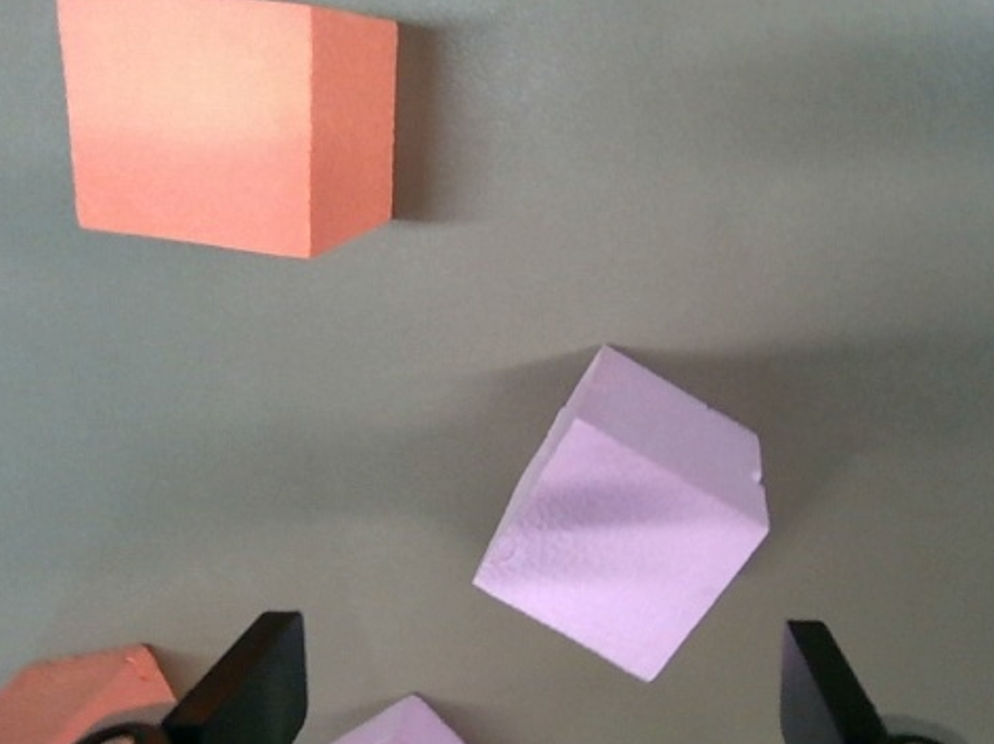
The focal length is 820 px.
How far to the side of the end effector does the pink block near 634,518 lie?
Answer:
Maybe 20 mm right.
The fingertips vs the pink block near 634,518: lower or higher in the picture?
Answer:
The fingertips are lower in the picture.
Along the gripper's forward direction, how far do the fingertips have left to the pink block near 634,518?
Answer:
52 mm forward.
